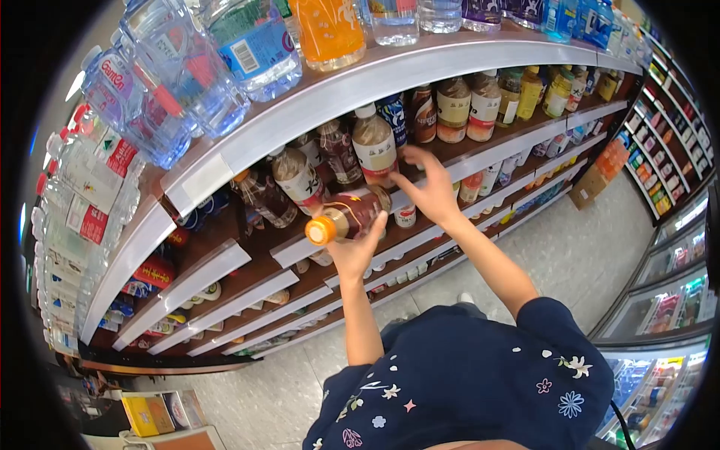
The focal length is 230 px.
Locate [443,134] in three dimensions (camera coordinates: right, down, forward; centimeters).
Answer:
(15.1, -22.8, 44.2)

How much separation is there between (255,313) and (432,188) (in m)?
0.81

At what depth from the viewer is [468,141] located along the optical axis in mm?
465

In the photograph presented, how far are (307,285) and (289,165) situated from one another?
1.998ft

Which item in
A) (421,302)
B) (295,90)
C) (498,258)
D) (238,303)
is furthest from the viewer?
(421,302)

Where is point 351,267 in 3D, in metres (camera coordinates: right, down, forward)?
(-0.031, 0.039, 0.326)

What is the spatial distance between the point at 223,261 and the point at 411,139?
45.9 cm

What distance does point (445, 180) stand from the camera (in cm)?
33.3

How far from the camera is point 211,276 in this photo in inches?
13.81

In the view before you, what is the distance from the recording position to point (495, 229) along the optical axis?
132.5 centimetres

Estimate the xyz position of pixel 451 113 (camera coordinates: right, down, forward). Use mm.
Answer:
(153, -249, 384)

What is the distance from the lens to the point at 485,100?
345mm

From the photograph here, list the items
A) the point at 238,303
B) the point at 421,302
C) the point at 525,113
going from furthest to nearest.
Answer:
1. the point at 421,302
2. the point at 238,303
3. the point at 525,113

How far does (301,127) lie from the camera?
198 mm

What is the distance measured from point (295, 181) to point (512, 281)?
39.6 centimetres

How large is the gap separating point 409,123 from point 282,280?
18.85 inches

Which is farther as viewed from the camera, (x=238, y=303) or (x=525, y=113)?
(x=238, y=303)

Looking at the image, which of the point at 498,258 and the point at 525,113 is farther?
the point at 525,113

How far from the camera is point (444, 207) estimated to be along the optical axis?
343mm

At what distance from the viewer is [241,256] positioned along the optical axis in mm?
354

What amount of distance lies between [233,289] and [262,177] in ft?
1.28

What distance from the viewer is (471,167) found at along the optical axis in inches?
18.22

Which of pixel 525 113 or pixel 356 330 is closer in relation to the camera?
pixel 356 330
